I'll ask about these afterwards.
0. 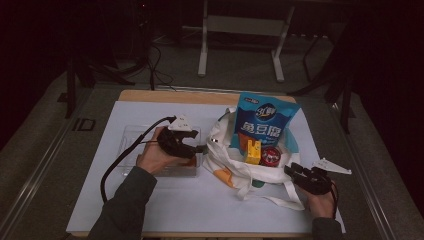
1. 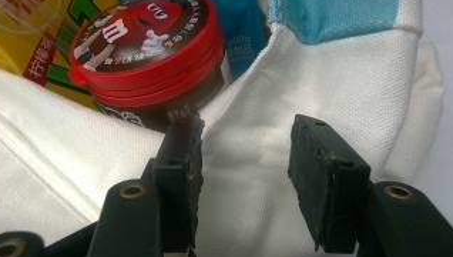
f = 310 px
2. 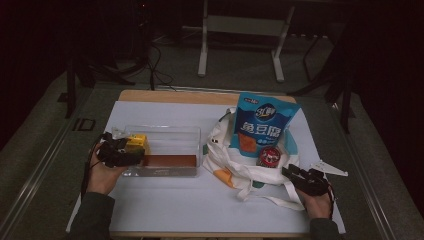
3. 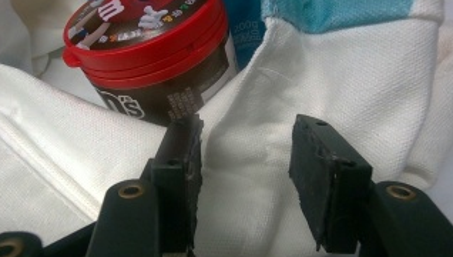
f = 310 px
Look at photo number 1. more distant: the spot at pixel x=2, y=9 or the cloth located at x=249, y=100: The spot at pixel x=2, y=9.
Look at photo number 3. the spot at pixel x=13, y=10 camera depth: 21.3 centimeters.
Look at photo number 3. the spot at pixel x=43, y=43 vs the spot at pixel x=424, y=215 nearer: The spot at pixel x=424, y=215.
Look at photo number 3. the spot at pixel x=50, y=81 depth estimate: 23.6 centimeters.
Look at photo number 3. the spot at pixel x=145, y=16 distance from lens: 10.8 centimeters.
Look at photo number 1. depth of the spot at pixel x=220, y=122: 9.7 centimeters.
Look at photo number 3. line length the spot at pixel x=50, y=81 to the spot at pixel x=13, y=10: 5.5 centimeters.
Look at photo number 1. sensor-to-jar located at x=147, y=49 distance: 11.5 centimeters.
